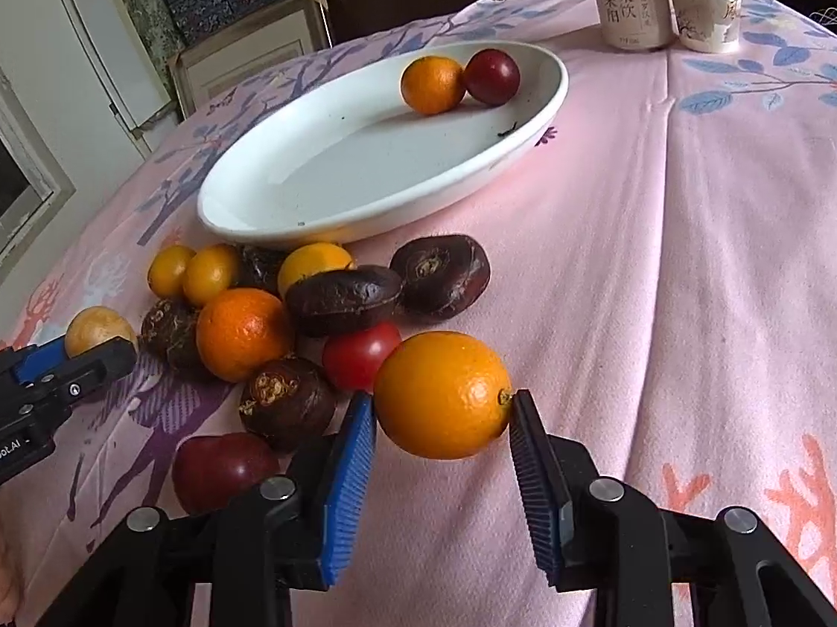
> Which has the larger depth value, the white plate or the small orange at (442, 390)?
white plate
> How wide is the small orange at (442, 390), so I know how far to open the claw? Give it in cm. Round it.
4
